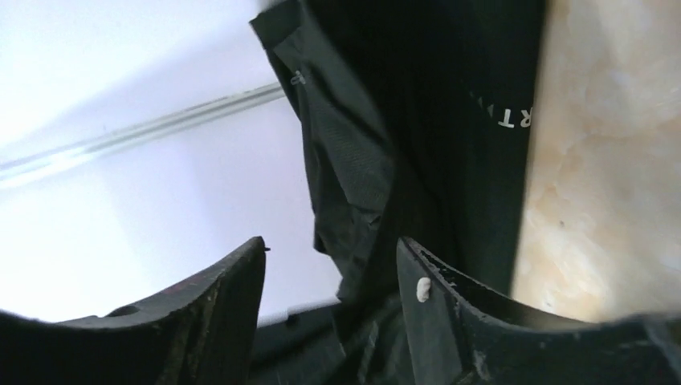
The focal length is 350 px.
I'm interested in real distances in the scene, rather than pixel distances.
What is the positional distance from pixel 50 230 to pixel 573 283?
0.910 meters

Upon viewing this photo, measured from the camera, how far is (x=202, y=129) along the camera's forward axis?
77.2 cm

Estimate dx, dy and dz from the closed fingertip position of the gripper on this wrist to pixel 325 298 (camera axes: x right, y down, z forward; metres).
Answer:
(-0.032, 0.230, 0.687)

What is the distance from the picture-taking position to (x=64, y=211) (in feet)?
2.374

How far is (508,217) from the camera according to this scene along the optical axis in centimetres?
18.1

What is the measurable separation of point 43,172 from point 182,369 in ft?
2.888

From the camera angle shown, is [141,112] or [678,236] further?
[141,112]

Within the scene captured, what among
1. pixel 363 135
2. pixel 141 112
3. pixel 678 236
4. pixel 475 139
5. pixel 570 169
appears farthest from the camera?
pixel 141 112

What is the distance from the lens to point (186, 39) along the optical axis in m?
0.449

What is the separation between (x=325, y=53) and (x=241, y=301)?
14.9 centimetres

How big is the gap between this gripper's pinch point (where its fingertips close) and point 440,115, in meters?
0.092

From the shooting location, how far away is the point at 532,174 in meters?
0.157

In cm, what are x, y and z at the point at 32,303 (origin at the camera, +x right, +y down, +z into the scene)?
(-64.4, 22.8, 71.6)

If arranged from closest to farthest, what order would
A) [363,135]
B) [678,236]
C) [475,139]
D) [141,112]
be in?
[678,236] → [475,139] → [363,135] → [141,112]

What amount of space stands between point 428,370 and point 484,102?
11.8 centimetres

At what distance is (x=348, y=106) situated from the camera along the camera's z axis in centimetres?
21.2

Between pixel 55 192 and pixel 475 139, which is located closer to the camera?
pixel 475 139

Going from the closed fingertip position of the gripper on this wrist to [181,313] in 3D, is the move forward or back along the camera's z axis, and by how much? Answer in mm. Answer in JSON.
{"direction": "back", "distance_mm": 79}

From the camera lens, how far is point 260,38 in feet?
1.385

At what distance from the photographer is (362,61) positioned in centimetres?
19.2

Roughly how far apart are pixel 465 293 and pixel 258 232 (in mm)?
753

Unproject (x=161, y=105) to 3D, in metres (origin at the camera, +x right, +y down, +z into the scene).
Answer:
(-0.341, -0.170, 0.657)

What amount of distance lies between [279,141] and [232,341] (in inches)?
29.03

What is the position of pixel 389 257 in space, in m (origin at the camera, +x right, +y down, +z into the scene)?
(0.028, 0.036, 0.200)

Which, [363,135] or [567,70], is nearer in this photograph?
[567,70]

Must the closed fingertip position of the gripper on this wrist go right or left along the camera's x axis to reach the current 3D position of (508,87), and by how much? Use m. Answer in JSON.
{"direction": "right", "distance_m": 0.074}

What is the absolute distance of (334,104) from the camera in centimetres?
21.8
